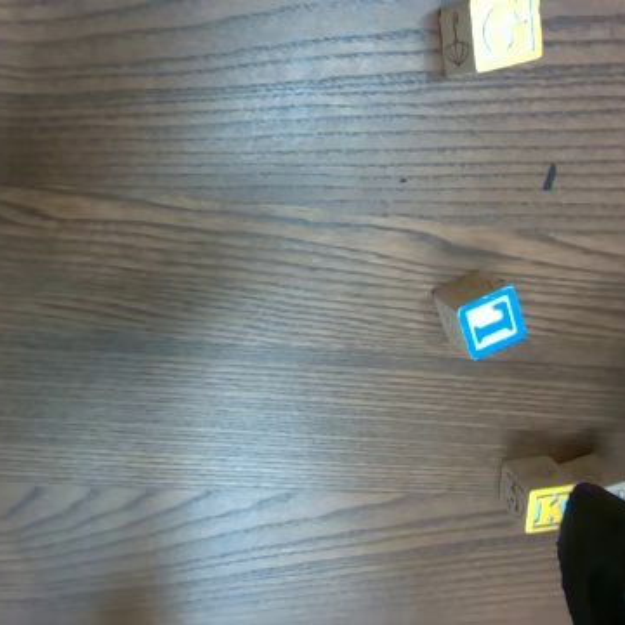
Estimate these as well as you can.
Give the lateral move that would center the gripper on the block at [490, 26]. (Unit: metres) Approximately 0.096m to the right.
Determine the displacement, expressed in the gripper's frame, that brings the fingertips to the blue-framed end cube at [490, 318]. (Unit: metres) Shift 0.113m to the right, 0.051m down and 0.175m forward.
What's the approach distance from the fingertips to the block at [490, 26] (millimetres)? Approx. 191mm.
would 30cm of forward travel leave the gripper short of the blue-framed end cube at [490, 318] No.
